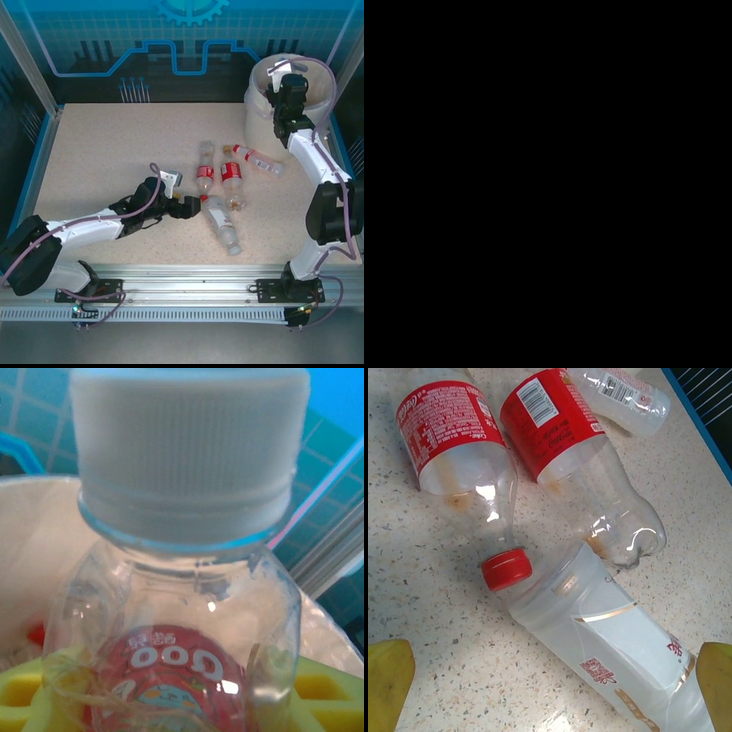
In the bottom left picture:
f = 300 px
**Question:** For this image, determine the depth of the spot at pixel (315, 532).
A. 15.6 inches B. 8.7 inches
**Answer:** A

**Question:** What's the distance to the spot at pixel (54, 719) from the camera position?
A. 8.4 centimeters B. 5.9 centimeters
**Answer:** B

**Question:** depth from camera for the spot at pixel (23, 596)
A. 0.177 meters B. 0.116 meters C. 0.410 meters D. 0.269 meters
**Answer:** A

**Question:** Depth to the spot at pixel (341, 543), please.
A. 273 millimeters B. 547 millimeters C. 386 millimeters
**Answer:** C

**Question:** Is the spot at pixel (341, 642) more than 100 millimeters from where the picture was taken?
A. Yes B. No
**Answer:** A

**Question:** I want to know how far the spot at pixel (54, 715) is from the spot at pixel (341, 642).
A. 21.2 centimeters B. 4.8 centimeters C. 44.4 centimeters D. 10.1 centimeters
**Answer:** A

